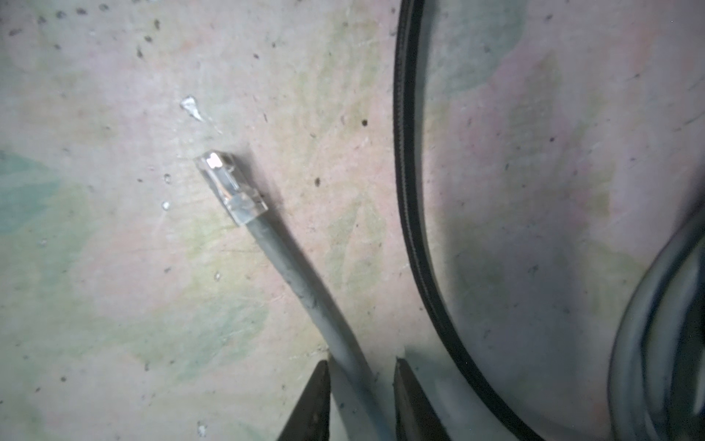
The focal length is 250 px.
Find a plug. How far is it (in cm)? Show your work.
Pixel: (230, 186)
Opposite edges: (215, 195), (243, 175)
Apparent size = sqrt((243 - 215)^2 + (195 - 175)^2) = 34 px
Actual size: about 1.1 cm
Depth = focal length * actual size / apparent size = 250 * 1.1 / 34 = 8.1 cm
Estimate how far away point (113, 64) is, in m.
0.08
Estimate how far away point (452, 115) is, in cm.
8.8
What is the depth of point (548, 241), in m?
0.10
